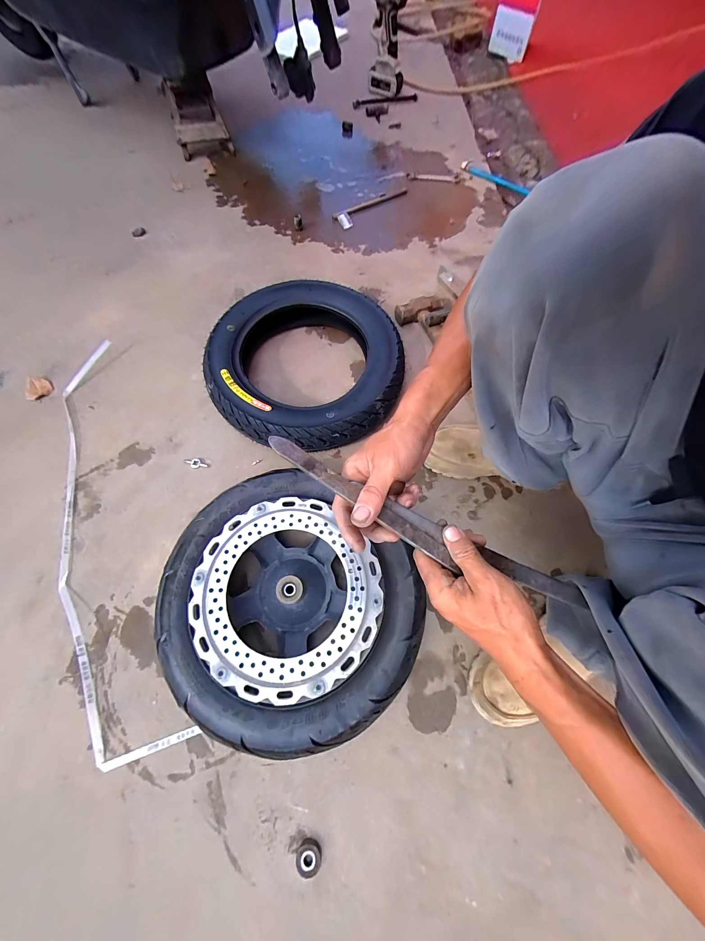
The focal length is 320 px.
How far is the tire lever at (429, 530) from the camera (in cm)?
32.3
